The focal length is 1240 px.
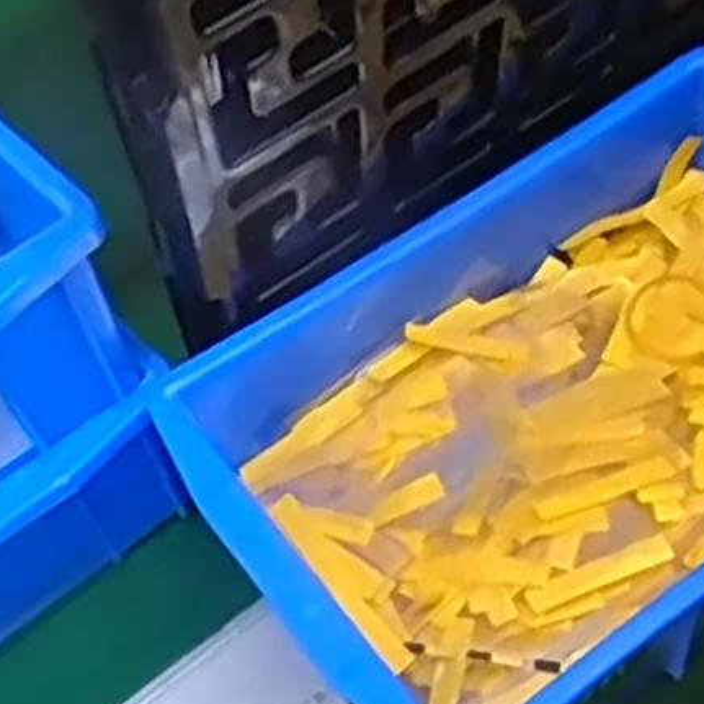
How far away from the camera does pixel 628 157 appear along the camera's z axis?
0.394 meters

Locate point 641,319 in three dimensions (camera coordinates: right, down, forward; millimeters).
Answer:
(83, -10, 354)

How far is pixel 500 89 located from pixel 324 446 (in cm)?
10.6

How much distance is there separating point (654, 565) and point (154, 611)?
0.584 ft

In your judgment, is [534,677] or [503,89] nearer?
[534,677]

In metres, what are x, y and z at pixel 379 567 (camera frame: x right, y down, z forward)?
(0.007, 0.056, 0.319)

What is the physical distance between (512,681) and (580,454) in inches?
2.54

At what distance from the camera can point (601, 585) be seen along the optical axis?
0.307 metres

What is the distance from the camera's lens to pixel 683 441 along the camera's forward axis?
12.89 inches

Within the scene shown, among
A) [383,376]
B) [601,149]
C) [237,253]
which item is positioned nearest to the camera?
[237,253]

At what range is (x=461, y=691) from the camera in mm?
297

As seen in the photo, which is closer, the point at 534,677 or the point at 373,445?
the point at 534,677

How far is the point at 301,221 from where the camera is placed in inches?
12.59

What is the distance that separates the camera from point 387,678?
268 mm

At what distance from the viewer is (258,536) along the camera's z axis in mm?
291

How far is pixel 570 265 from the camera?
1.225 feet

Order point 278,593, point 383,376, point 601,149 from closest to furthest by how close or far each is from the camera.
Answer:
point 278,593
point 383,376
point 601,149

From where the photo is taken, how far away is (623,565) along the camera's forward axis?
12.14 inches

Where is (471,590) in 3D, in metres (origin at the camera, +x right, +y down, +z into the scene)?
(0.030, 0.060, 0.309)

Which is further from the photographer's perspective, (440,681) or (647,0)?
(647,0)

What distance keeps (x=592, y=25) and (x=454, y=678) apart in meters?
0.180

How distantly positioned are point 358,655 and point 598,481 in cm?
8.7

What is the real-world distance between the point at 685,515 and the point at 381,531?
0.262ft
